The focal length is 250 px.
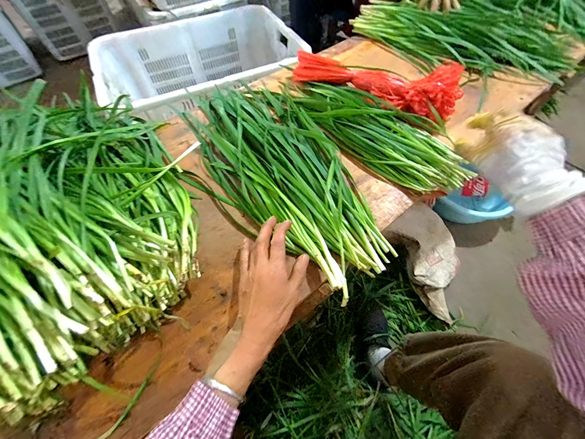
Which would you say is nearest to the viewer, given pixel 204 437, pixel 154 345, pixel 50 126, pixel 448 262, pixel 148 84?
pixel 204 437

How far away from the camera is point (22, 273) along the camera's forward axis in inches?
8.69

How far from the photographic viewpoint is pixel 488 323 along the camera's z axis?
743mm

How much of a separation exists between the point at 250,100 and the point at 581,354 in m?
0.616

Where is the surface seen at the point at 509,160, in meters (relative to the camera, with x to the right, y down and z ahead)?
(0.240, -0.065, 0.278)

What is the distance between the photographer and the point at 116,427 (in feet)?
0.876

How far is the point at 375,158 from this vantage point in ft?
1.465

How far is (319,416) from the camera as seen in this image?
1.927 feet

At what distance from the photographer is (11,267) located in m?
0.219

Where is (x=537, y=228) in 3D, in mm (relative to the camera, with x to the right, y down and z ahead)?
(251, 10, 258)

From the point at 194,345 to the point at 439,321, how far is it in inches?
27.34

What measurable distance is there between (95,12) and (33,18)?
0.880ft

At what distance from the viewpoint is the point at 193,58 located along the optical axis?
40.74 inches

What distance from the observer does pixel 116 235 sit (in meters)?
0.295

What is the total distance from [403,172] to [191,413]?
1.395ft

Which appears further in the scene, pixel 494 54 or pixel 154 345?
pixel 494 54

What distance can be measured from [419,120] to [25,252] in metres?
0.557

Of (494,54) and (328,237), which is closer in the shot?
(328,237)

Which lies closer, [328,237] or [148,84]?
[328,237]

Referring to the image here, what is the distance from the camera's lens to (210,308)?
1.070 feet

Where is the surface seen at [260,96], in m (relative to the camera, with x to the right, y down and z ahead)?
(-0.069, -0.266, 0.545)

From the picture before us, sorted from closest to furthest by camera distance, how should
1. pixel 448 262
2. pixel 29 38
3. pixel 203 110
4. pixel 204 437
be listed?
pixel 204 437 < pixel 203 110 < pixel 448 262 < pixel 29 38

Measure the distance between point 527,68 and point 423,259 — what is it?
0.508 meters
